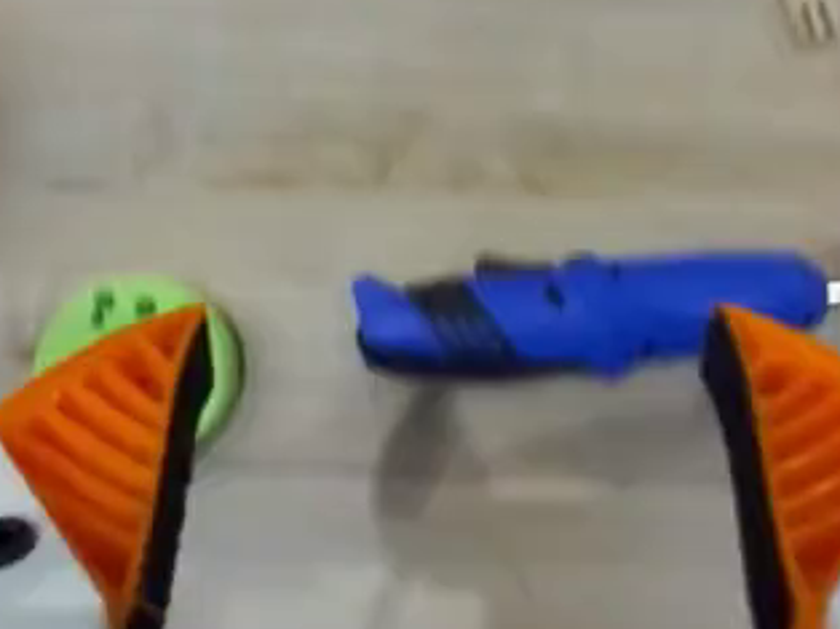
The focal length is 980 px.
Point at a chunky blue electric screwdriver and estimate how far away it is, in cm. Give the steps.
Pixel: (592, 314)
Opposite edges: (358, 322), (831, 309)
Size in the image = √((831 − 358)² + (322 − 309)²) = 473 px
True size ≈ 20.1 cm
Distance = focal length × true size ÷ size in the image = 980 × 20.1 ÷ 473 = 41.6 cm
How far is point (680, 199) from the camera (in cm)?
46.5
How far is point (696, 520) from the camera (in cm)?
43.0
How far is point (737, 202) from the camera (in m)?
0.464
